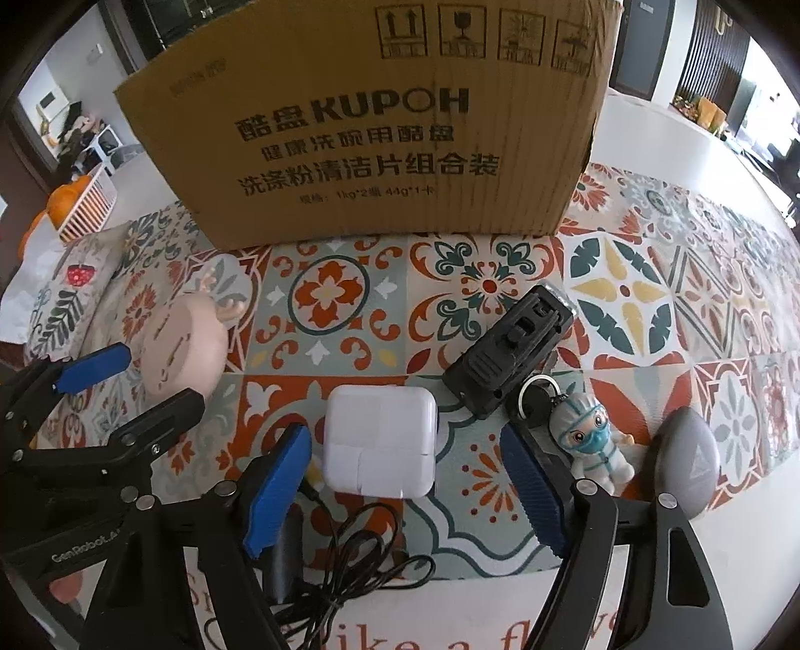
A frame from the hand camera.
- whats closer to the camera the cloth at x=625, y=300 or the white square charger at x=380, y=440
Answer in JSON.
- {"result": "white square charger"}
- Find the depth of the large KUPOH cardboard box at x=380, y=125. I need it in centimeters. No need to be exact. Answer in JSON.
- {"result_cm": 11}
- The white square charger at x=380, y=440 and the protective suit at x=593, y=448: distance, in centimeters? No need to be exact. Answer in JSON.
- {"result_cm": 9}
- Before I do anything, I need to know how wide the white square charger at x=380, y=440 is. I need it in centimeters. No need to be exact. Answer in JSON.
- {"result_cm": 4}
